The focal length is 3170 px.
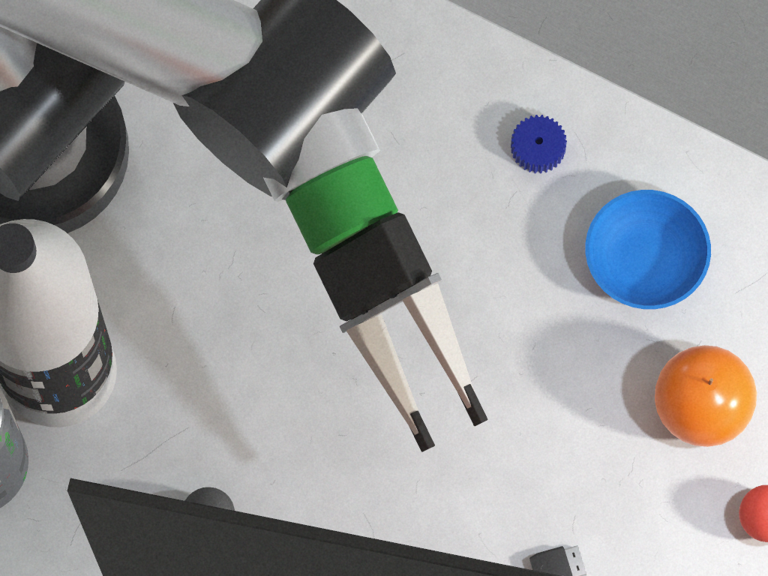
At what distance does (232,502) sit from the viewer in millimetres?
2350

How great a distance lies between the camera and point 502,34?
2484 millimetres

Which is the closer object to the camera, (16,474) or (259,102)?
(259,102)

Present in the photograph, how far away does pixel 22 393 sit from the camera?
2311 millimetres

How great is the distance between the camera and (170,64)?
2199 mm

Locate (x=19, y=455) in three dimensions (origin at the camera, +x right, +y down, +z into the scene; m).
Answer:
(-0.267, 0.123, 2.329)

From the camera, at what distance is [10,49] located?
2259 millimetres

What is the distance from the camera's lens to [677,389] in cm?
233.3

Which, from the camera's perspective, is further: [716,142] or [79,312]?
[716,142]

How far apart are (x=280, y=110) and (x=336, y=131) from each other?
0.147 ft

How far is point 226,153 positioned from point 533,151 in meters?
0.288

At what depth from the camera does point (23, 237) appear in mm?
2109

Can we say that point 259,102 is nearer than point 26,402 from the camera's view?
Yes

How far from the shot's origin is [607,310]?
2.417m

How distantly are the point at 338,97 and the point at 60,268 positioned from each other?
232 millimetres

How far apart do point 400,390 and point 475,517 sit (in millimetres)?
158

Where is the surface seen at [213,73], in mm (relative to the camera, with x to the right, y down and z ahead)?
(-118, -149, 2202)
